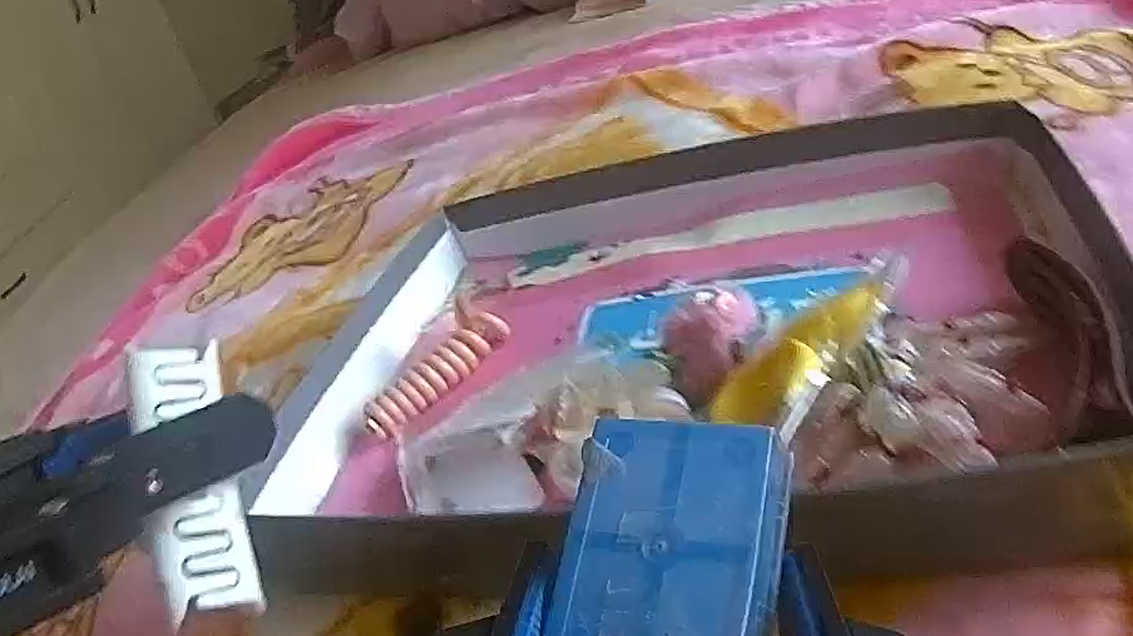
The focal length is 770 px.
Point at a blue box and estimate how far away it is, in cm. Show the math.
Pixel: (664, 590)
Opposite edges: (562, 547), (777, 580)
Size in pixels = √((777 - 562)² + (580 - 547)²) = 218 px
True size ≈ 3.0 cm
Depth = focal length × true size / size in pixels = 770 × 3.0 / 218 = 10.6 cm
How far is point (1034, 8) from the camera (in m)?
0.52
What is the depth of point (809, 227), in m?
0.34
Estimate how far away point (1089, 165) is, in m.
0.32
